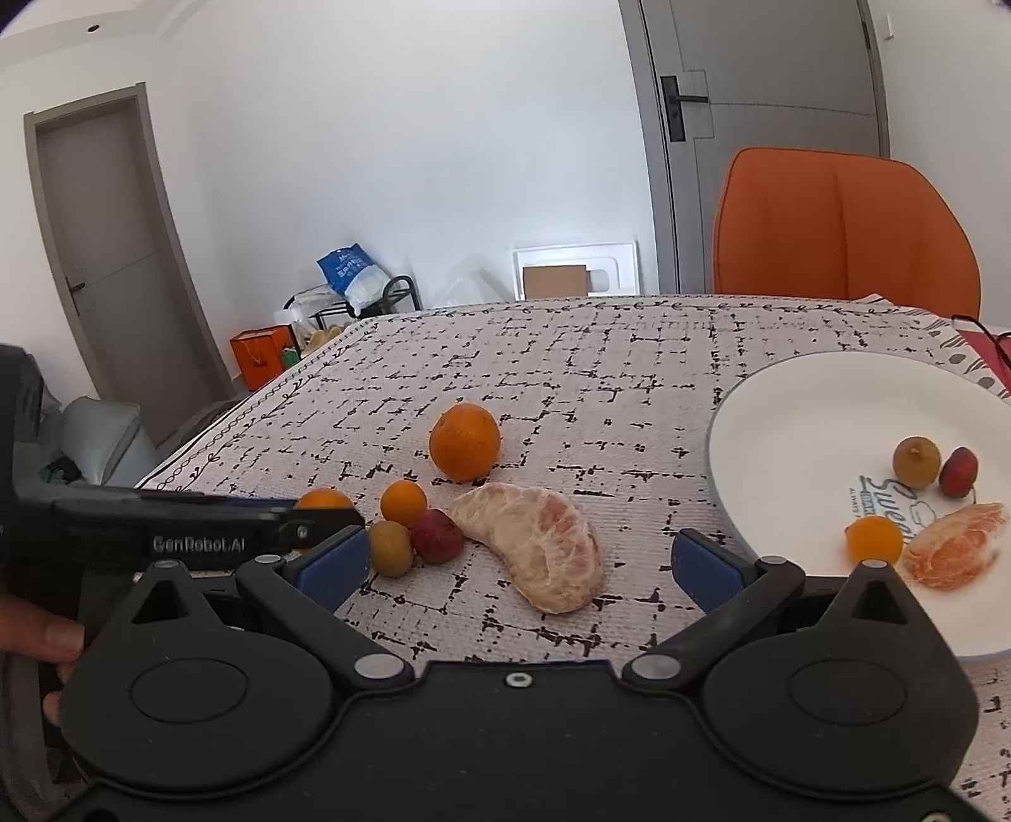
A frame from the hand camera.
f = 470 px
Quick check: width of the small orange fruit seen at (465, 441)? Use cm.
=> That'd be about 4.0 centimetres.
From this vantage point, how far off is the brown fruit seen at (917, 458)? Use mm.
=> 166 millimetres or so.
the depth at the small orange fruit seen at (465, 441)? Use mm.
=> Roughly 248 millimetres from the viewpoint.
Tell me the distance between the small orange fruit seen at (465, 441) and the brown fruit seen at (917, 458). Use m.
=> It's about 0.235 metres.
